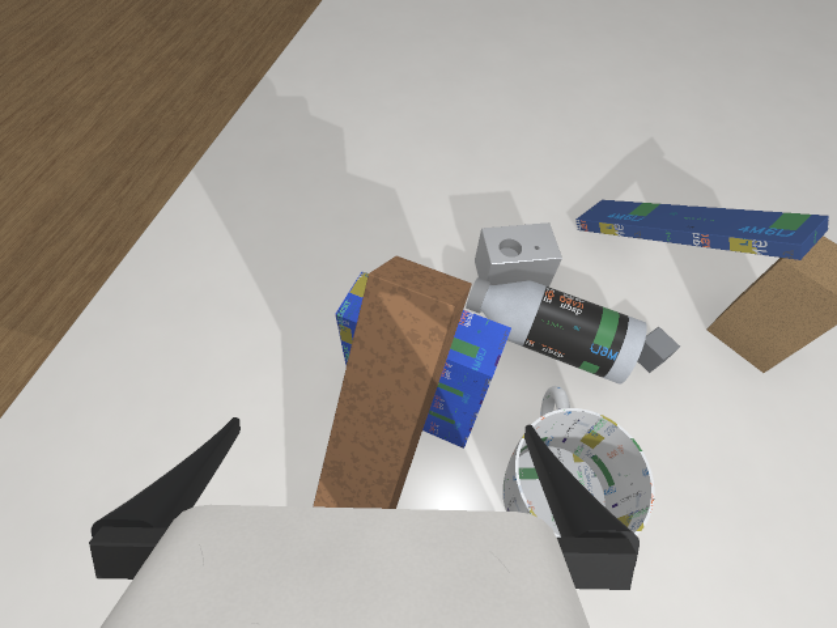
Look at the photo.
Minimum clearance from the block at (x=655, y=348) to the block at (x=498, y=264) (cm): 9.6
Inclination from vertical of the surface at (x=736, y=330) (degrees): 0
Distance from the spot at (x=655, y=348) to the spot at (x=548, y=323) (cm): 10.0
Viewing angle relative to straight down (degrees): 32
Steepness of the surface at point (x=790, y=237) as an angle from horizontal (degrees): 35
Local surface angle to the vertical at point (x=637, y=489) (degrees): 2
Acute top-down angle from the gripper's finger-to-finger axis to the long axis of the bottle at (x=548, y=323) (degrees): 23
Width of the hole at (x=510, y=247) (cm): 2.1
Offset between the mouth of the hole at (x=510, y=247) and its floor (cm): 1.3
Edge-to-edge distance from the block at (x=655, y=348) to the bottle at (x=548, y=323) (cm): 0.6
